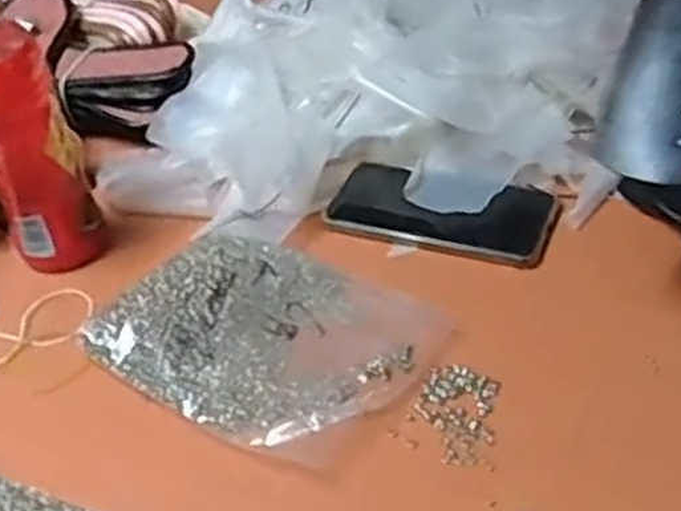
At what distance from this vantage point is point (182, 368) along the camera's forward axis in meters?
0.560

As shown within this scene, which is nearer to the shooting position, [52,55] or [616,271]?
[616,271]

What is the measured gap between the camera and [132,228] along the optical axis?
2.256 feet

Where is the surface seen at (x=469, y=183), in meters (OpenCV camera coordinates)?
(0.092, -0.051, 0.647)

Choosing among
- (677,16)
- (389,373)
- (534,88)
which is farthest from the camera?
(534,88)

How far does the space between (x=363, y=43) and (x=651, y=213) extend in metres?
0.251

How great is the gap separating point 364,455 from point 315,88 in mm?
315

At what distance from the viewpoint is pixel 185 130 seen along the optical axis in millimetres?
697

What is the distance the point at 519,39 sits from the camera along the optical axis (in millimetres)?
664

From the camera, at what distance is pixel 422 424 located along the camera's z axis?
0.513 m

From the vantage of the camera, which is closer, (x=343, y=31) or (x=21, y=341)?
(x=21, y=341)

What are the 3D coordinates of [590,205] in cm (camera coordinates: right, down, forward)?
(16.8, -3.4, 61.0)

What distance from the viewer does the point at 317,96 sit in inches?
27.40

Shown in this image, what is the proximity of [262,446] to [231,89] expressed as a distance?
0.318 m

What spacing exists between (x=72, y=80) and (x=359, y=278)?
0.315m

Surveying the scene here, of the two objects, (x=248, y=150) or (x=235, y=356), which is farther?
(x=248, y=150)

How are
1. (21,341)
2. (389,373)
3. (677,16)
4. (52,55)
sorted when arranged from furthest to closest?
(52,55) > (21,341) > (389,373) > (677,16)

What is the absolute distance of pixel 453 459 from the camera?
0.495 meters

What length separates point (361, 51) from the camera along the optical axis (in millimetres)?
697

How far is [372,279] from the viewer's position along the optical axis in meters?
0.609

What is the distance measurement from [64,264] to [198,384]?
0.167 m

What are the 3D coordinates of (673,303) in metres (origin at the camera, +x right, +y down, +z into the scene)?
(0.201, 0.029, 0.546)

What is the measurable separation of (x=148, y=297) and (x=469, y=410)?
222mm
